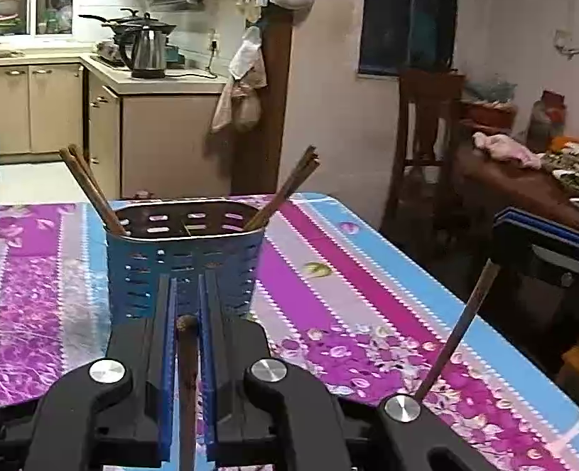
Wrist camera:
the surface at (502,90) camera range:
199.6 centimeters
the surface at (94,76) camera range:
213.8 centimeters
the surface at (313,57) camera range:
161.3 centimeters
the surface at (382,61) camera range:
191.6 centimeters
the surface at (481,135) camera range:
148.2 centimeters
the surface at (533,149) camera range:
189.5 centimeters
